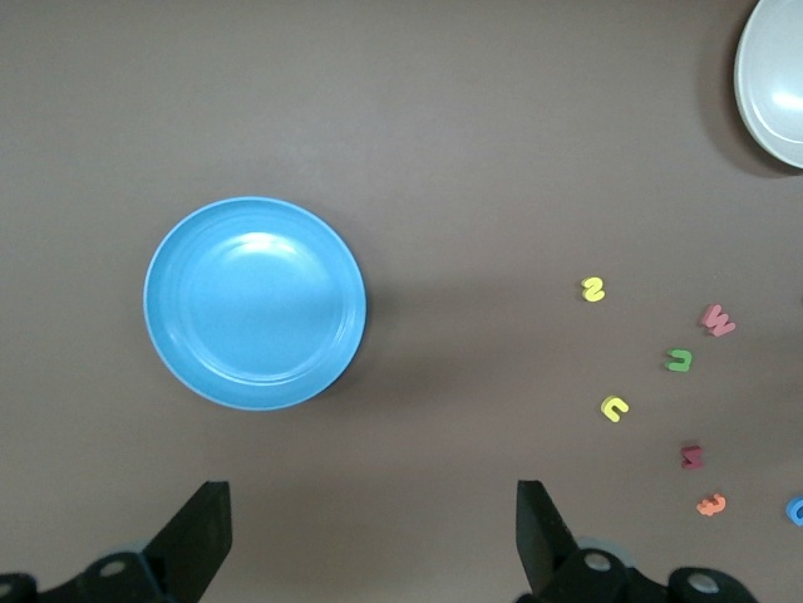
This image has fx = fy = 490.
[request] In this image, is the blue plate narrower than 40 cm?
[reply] Yes
